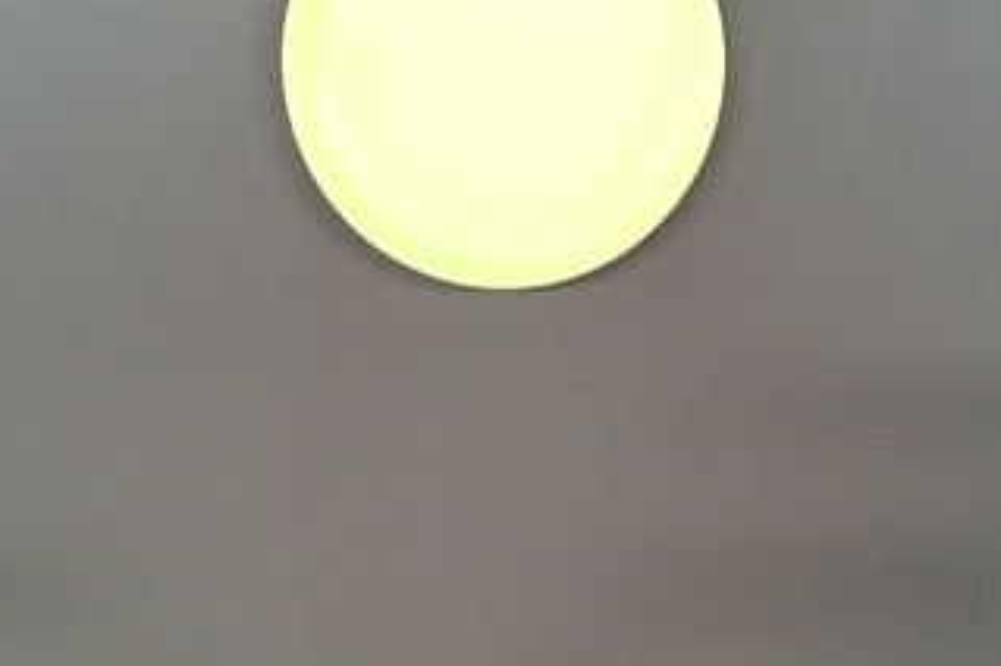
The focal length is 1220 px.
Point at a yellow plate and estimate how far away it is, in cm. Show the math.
Position in the image: (500, 39)
Edge pixels: (283, 59), (723, 59)
Size in the image = 723 − 283 = 440 px
Real size ≈ 18.3 cm
Distance from the camera = focal length × real size ÷ size in the image = 1220 × 18.3 ÷ 440 = 50.7 cm
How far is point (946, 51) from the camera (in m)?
0.522
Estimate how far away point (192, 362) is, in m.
0.546
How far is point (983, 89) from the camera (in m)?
0.526
